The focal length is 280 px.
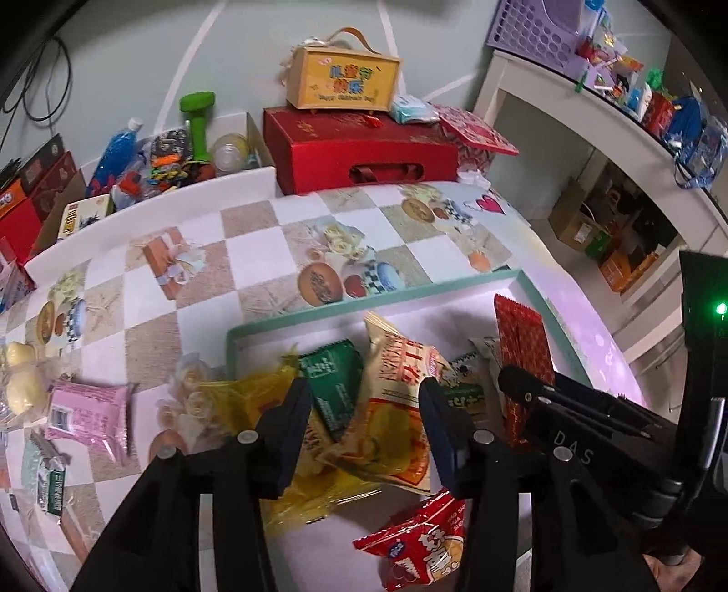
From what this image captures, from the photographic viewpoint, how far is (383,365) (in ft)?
0.49

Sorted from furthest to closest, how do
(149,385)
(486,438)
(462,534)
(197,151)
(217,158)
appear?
(197,151) → (217,158) → (149,385) → (462,534) → (486,438)

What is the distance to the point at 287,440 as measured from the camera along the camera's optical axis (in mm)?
78

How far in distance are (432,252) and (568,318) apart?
0.20m

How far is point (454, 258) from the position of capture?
303mm

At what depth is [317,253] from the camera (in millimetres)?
274

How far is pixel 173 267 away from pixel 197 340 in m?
0.09

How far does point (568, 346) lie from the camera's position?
8.75 inches

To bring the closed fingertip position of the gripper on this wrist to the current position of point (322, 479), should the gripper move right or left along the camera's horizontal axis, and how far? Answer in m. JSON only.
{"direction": "left", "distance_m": 0.021}

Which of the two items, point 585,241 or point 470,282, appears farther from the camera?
point 585,241

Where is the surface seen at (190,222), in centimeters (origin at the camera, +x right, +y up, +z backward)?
(-19.8, 10.4, -26.6)

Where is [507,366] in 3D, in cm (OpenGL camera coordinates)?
(9.3, -3.4, -16.2)

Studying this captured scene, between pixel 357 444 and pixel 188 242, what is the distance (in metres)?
0.26

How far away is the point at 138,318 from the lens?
199 mm

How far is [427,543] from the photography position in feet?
0.36

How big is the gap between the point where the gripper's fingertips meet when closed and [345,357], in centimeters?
6.2

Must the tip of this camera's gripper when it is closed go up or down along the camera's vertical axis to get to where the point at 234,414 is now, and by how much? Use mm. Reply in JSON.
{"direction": "down", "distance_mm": 24}

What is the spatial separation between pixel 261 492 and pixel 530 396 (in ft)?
0.45

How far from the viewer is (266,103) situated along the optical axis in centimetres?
44.1

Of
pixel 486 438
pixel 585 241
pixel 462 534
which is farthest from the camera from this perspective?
pixel 585 241

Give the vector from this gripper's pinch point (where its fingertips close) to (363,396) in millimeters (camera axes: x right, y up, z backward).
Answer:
(1, -10, -15)

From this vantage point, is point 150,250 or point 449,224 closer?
point 150,250

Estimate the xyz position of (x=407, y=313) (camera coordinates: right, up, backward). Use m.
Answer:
(0.040, -0.001, -0.247)

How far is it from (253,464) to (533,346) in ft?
0.64

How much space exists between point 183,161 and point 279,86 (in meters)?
0.25

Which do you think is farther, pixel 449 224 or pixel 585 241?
pixel 585 241

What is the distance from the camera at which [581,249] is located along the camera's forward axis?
4.226 feet
